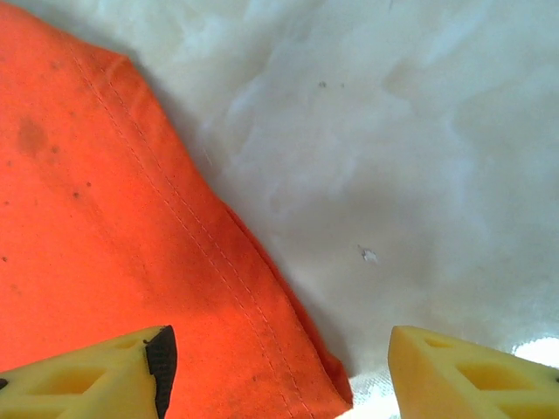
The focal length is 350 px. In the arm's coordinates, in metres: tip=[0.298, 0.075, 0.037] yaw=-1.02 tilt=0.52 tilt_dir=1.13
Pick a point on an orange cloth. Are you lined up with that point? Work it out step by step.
Orange cloth: at (119, 243)
Spot straight below the gripper: (303, 314)
Error right in the image ~ -0.074 m
Error up in the image ~ 0.022 m
Image right, in the arm's axes = (cos(yaw), sin(yaw)) = (cos(-1.02), sin(-1.02)) = (0.523, -0.852)
Image up, in the arm's axes = (-sin(yaw), cos(yaw)) = (0.852, 0.523)
Move = error right * image right + error up * image up = -0.074 * (0.523, -0.852) + 0.022 * (0.852, 0.523) = (-0.020, 0.075) m
New position = tip + move = (0.298, 0.075) + (-0.020, 0.075) = (0.278, 0.150) m
Length of the move = sqrt((-0.020)**2 + 0.075**2) = 0.078 m
Lined up (within 0.02 m)? 0.078 >= 0.02, so no
